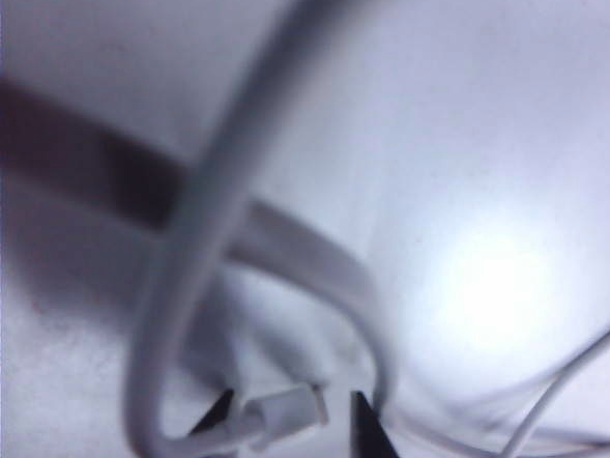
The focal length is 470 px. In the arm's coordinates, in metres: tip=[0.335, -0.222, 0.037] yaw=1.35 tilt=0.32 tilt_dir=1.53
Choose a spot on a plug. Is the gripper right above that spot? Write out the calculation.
Plug: pixel (285, 412)
Spot straight below the gripper: (284, 362)
Gap right in the image ≈ -0.001 m
Gap up in the image ≈ -0.010 m
Image right, in the arm's axes = (cos(yaw), sin(yaw)) = (cos(1.35), sin(1.35)) = (0.219, 0.976)
Image up, in the arm's axes = (-sin(yaw), cos(yaw)) = (-0.976, 0.219)
Move = gap right × image right + gap up × image up = -0.001 × (0.219, 0.976) + (-0.010) × (-0.976, 0.219) = (0.010, -0.003) m
Goal = tip + move = (0.335, -0.222) + (0.010, -0.003) = (0.345, -0.225) m
Length of the move = √(0.010² + (-0.003)²) = 0.010 m
Lined up (within 0.02 m)? 0.010 < 0.02, so yes
